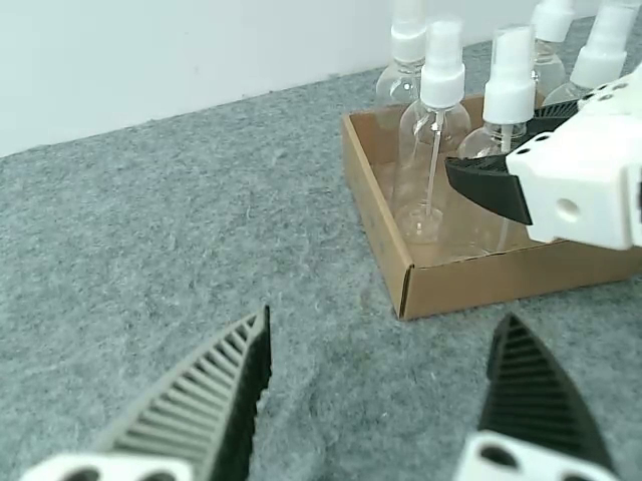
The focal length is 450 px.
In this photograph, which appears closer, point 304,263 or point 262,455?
point 262,455

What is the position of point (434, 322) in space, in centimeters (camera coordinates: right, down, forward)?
(7.2, 4.9, 28.3)

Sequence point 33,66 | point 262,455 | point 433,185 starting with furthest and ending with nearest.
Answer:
point 33,66, point 433,185, point 262,455

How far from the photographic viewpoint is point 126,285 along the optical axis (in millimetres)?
332

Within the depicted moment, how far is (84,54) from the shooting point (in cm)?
45.9

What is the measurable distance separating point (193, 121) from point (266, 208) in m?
0.19

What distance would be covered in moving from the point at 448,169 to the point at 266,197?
7.80 inches

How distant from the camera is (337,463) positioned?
0.23 meters

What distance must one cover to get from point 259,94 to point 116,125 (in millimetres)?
167

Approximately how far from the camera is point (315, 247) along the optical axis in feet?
1.12

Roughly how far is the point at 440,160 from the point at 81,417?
26.8 centimetres

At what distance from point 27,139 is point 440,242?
0.45 meters

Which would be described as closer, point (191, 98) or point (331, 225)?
point (331, 225)

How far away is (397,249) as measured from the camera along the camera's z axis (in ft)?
0.86

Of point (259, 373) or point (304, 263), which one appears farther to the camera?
point (304, 263)

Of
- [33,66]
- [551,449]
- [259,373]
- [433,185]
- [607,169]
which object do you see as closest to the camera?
[551,449]

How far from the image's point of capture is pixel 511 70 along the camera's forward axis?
0.716 feet

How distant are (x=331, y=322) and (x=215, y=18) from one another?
361mm

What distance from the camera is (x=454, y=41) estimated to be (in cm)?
23.9

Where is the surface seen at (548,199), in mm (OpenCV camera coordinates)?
(86, -17, 172)

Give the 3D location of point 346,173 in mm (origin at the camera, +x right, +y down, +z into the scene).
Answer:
(23, -61, 392)

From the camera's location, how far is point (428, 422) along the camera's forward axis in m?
0.24

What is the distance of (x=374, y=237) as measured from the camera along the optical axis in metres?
0.32
